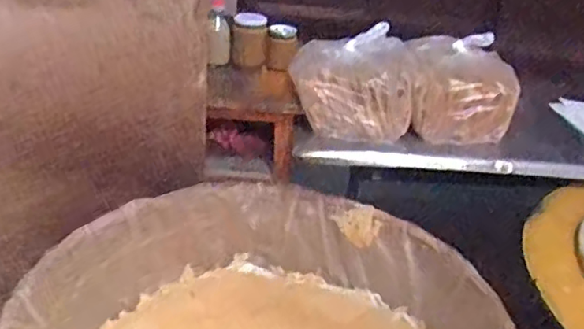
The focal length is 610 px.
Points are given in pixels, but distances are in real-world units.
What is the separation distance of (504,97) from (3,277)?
1104 millimetres

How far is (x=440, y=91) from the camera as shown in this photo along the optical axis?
1190mm

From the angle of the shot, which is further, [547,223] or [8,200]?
[8,200]

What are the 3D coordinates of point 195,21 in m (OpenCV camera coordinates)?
(-0.174, -0.258, 1.091)

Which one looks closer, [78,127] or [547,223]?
[547,223]

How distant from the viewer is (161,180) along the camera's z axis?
1265 millimetres

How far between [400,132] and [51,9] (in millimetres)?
688

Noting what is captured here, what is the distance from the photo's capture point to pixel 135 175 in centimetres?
126.1

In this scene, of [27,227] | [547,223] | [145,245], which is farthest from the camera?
[27,227]

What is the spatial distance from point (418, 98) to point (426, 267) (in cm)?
32.8

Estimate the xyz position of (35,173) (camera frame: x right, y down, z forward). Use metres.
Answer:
(-0.517, 0.018, 1.240)

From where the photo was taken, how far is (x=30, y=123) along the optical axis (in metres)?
1.18

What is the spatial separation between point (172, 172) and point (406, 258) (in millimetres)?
502

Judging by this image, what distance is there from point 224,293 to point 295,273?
0.17 m

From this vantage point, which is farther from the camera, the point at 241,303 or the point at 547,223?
the point at 241,303

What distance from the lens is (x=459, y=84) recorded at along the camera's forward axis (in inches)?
46.82

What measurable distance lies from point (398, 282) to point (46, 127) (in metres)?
0.75

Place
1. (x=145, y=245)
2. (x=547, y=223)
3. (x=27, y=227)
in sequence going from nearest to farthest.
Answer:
1. (x=547, y=223)
2. (x=145, y=245)
3. (x=27, y=227)

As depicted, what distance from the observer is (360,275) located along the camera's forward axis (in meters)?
1.25

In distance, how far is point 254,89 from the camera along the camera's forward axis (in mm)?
1242

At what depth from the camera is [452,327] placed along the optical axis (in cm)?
110.6

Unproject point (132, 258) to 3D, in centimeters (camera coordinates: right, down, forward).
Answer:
(-29.9, 17.6, 115.3)

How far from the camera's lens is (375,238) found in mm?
1219
